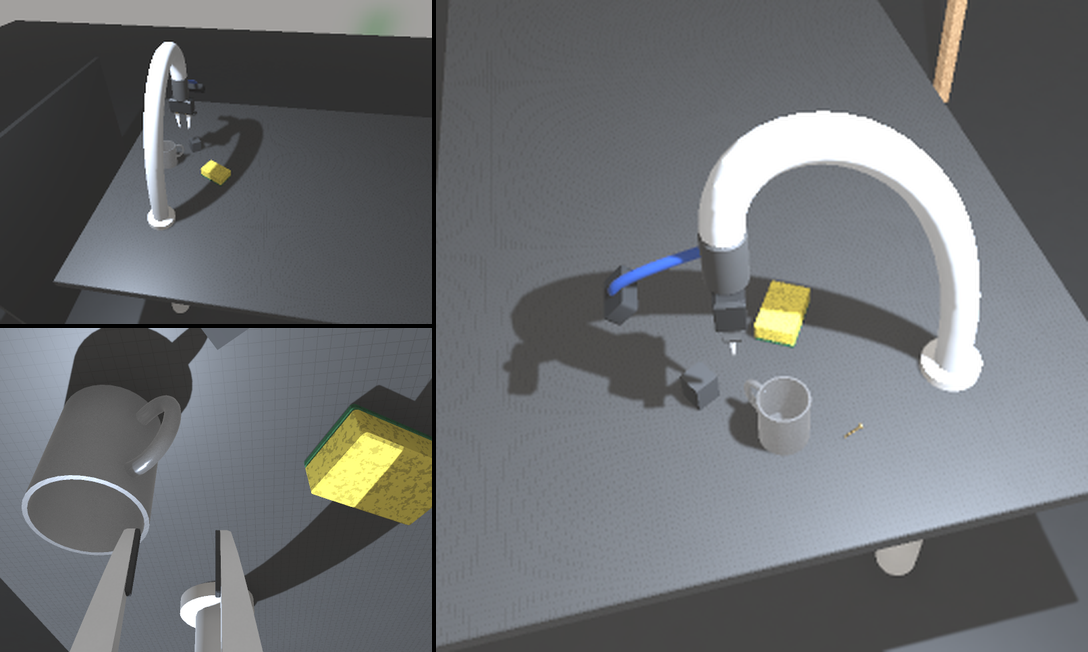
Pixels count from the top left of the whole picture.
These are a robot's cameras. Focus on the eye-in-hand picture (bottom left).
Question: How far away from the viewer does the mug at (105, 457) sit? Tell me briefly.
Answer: The mug at (105, 457) appears at a camera distance of 221 mm.

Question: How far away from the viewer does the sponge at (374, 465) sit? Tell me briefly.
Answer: The sponge at (374, 465) appears at a camera distance of 277 mm.

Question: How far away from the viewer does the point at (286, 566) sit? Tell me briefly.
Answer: The point at (286, 566) appears at a camera distance of 434 mm.

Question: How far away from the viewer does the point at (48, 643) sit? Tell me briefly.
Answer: The point at (48, 643) appears at a camera distance of 2338 mm.

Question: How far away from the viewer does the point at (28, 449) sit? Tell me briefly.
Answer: The point at (28, 449) appears at a camera distance of 308 mm.

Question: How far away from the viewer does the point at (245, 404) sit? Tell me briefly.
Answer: The point at (245, 404) appears at a camera distance of 281 mm.

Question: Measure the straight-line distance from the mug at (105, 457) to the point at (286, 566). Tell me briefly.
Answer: A string stretched from the mug at (105, 457) to the point at (286, 566) would measure 275 mm.

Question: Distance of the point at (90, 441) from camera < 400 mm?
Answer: yes

